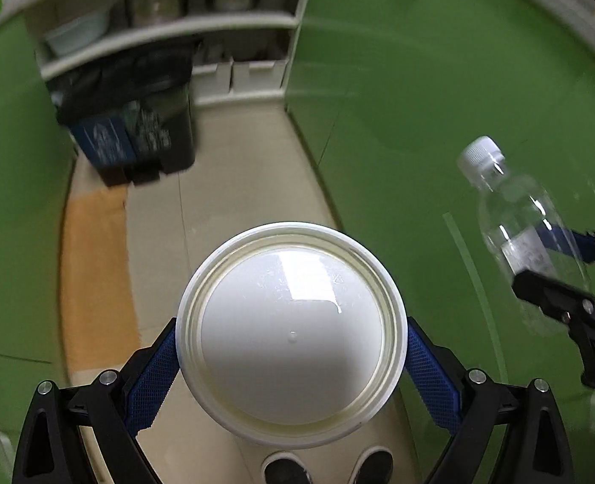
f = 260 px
Given the surface at [145, 434] and the surface at [253, 89], the farther one from the lens is the surface at [253, 89].
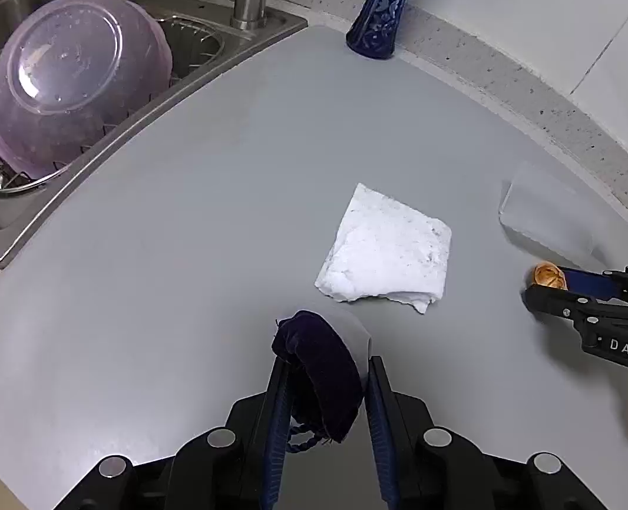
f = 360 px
Given the surface at [526, 410] and the surface at [335, 45], the farther one from the lens is the surface at [335, 45].
